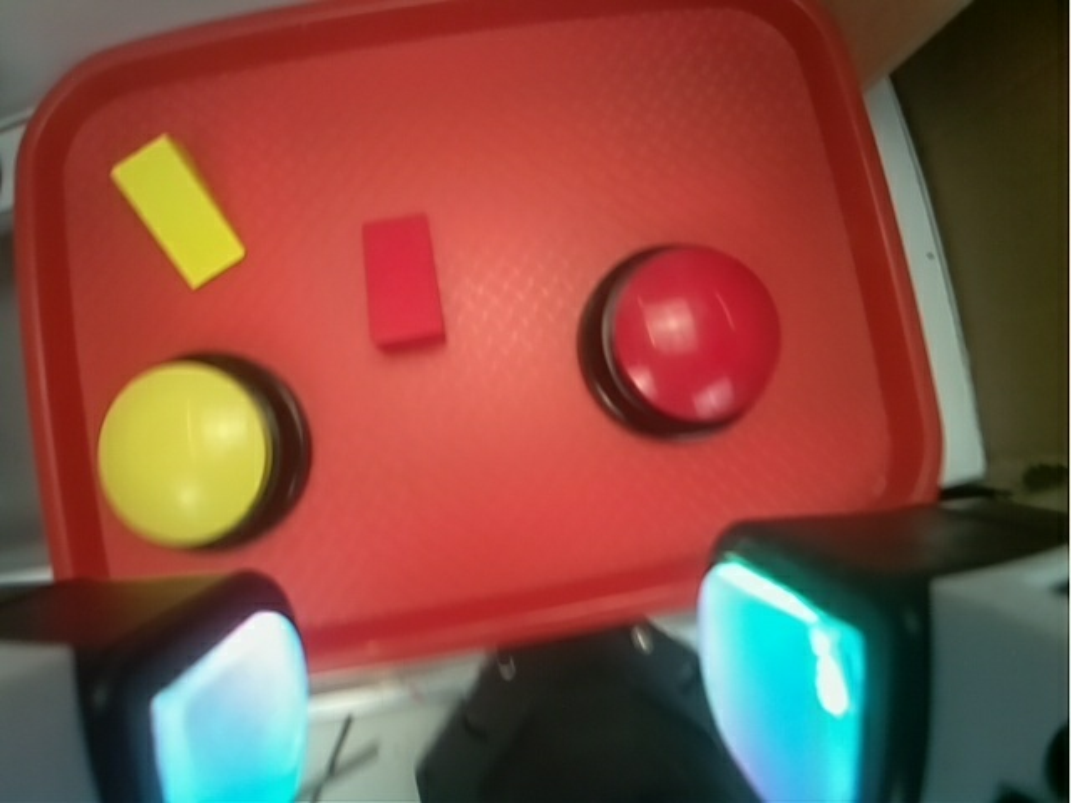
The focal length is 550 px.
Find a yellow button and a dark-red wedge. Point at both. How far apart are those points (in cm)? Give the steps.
Yellow button: at (183, 452), depth ≈ 21.0 cm
Dark-red wedge: at (404, 281), depth ≈ 22.8 cm
Gap across the image ≈ 10.9 cm
Depth gap = 22.8 − 21.0 = 1.8 cm
Straight-line distance = √(gap across the image² + depth gap²) = √(10.9² + 1.8²) = 11.0 cm
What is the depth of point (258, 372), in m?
0.234
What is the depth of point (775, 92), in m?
0.268
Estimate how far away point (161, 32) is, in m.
0.243
